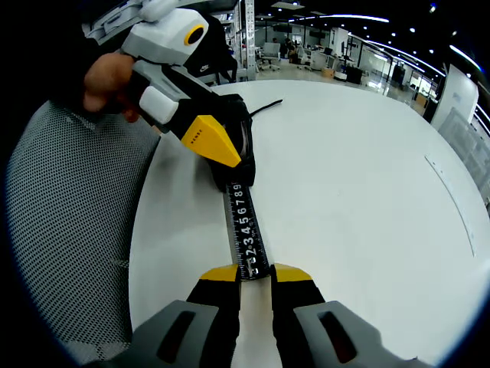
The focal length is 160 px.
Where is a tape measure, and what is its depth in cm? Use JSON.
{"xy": [240, 212], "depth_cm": 14.1}
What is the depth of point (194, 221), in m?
0.155
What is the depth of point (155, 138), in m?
0.258
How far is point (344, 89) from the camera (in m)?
0.450
